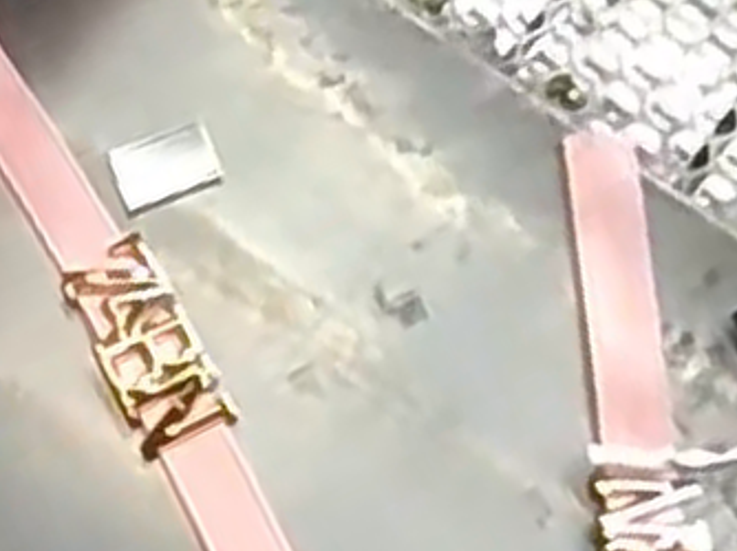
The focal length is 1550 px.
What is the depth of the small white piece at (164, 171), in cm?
46.1
